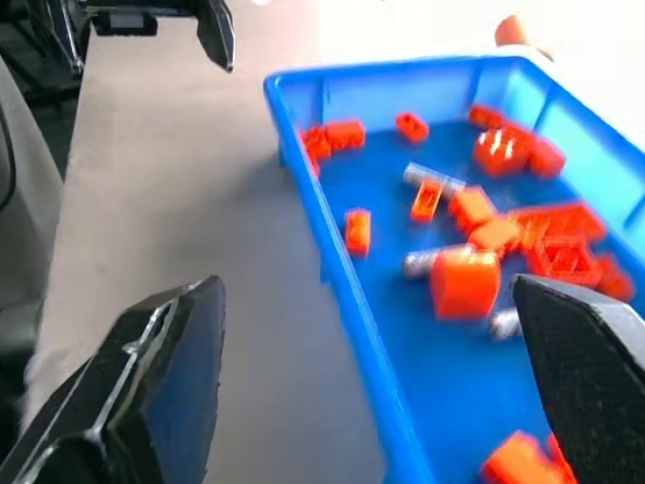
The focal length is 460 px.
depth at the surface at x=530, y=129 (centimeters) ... 38.6
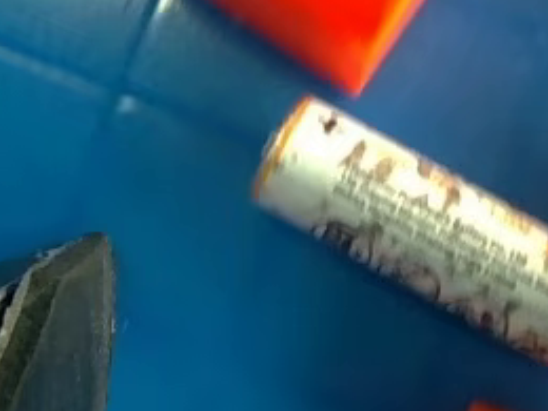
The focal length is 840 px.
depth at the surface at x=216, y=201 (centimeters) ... 10.4
